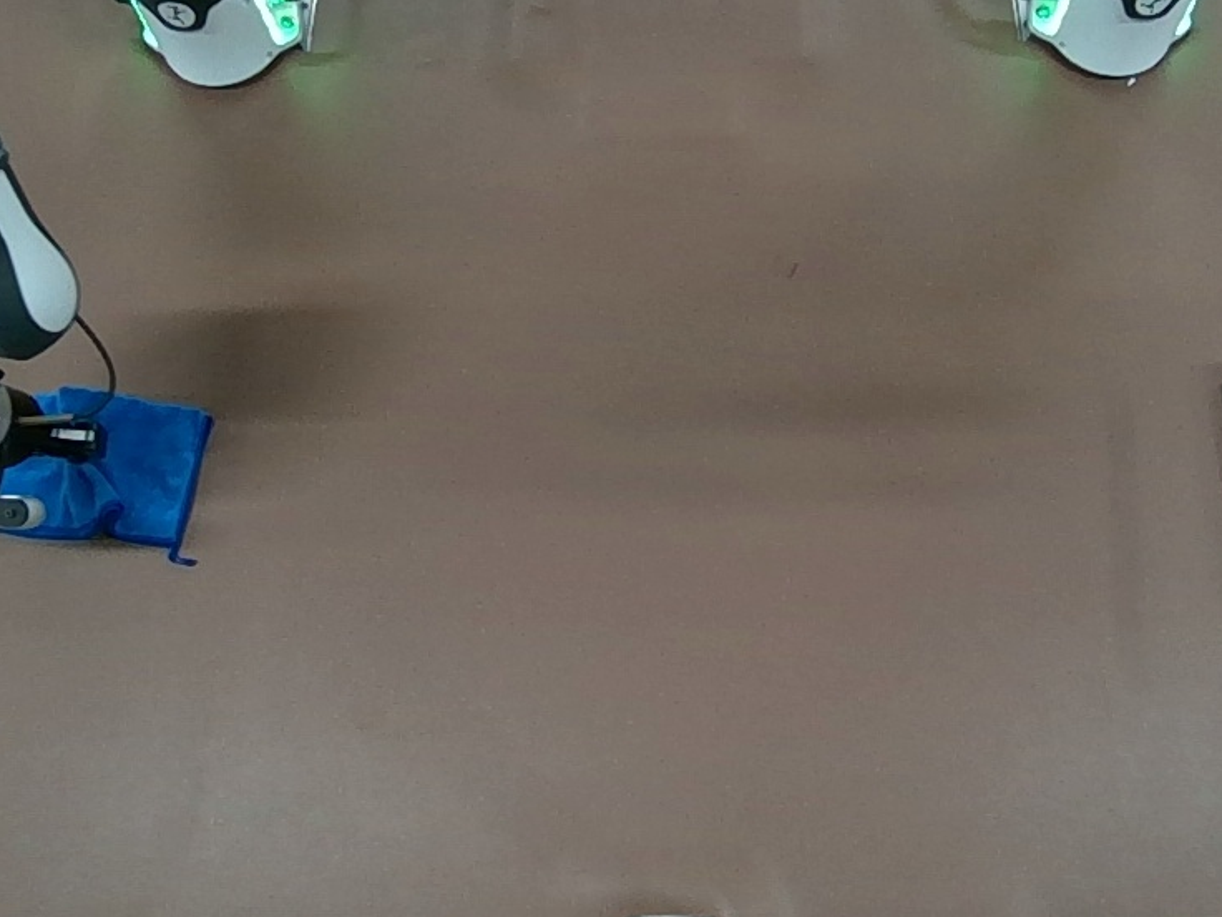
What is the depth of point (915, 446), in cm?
112.5
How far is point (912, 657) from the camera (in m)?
1.052
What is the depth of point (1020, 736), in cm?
102.5
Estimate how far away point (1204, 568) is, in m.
1.078
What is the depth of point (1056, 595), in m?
1.069
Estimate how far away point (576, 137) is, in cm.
126.2
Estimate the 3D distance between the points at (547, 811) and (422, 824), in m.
0.117
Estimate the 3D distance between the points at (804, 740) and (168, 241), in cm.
88.7
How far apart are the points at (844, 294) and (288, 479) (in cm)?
62.7
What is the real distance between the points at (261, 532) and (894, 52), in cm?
91.2
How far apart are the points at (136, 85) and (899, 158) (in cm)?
91.6
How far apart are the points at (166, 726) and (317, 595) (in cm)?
18.3
